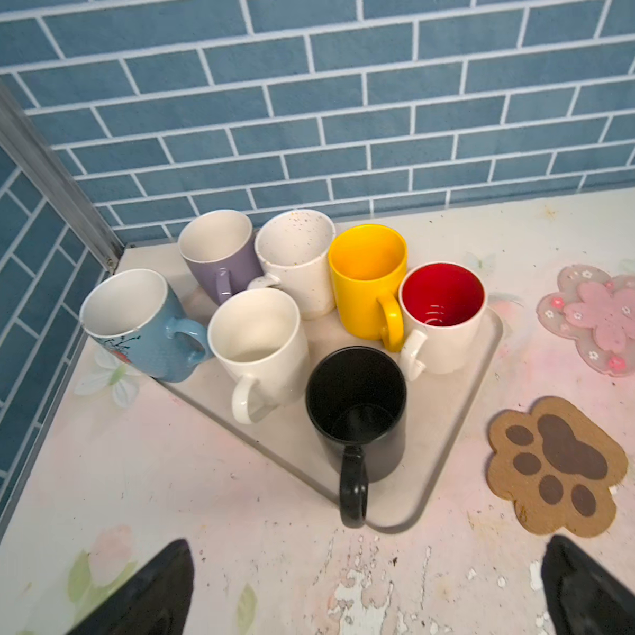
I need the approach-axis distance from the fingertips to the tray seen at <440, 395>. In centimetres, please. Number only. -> 25
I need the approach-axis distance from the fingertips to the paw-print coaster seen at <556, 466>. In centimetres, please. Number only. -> 18
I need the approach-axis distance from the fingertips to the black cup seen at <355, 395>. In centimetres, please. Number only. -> 23
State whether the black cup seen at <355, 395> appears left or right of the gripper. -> left
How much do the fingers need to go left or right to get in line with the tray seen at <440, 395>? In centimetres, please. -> 8 to the right
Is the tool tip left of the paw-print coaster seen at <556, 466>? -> Yes.
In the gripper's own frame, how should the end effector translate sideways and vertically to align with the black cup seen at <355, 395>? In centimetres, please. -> 1 to the left, 12 down
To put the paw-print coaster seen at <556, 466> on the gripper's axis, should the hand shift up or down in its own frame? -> down
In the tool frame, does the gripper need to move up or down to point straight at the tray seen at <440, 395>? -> down
